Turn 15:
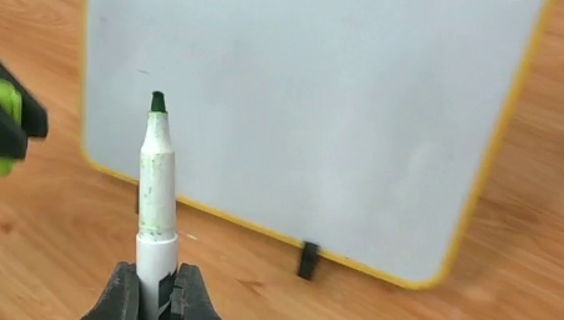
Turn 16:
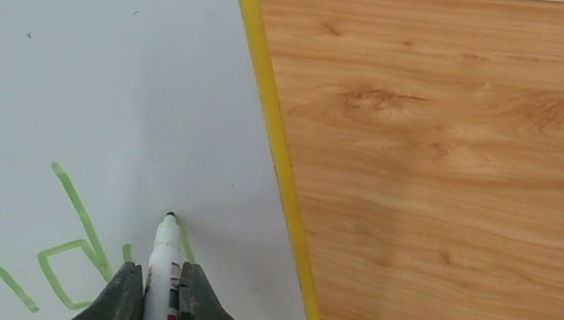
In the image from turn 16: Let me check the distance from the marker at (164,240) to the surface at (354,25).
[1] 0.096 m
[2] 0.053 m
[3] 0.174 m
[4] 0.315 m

[4]

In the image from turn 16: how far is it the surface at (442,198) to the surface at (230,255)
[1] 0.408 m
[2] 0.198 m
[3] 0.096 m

[2]

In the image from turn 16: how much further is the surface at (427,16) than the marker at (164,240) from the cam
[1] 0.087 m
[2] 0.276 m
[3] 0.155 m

[2]

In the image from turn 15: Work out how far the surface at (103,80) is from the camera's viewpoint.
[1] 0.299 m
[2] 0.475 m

[2]

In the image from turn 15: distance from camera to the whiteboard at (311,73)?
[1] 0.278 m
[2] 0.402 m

[2]

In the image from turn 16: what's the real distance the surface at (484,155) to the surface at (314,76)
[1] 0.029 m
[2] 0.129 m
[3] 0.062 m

[2]

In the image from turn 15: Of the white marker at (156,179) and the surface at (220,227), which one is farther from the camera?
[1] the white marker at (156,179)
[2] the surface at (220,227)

[2]

